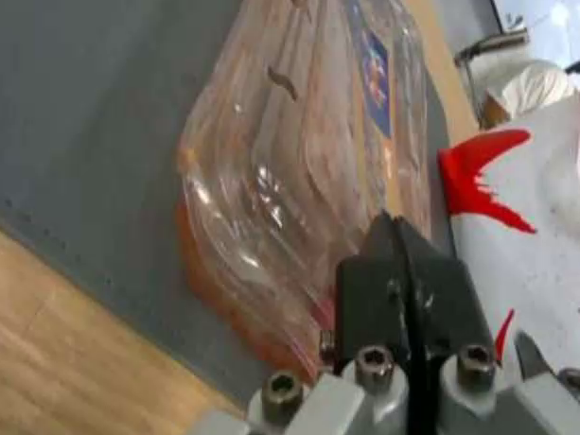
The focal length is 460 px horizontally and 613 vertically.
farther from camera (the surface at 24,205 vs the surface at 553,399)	surface at 24,205
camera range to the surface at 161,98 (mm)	141
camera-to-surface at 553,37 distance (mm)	2742
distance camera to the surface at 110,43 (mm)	131
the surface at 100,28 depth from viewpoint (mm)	130
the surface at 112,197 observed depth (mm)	119
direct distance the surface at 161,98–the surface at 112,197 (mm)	32
